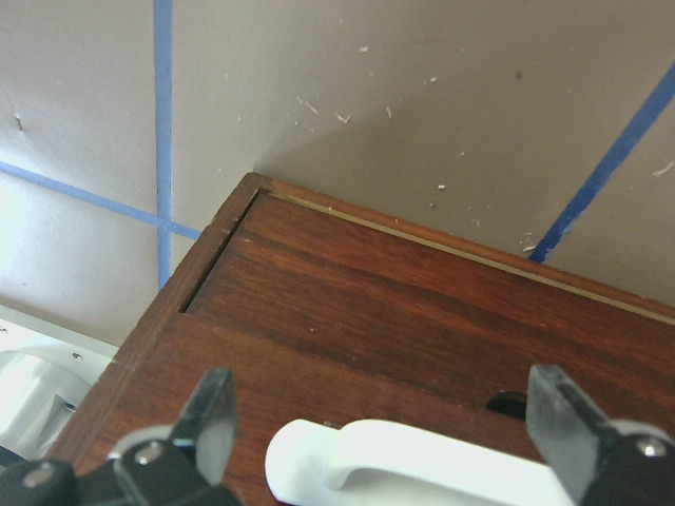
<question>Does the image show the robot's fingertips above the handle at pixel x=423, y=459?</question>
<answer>yes</answer>
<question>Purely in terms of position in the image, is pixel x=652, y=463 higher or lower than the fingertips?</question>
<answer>lower</answer>
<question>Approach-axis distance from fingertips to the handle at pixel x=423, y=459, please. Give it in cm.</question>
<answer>0.5</answer>
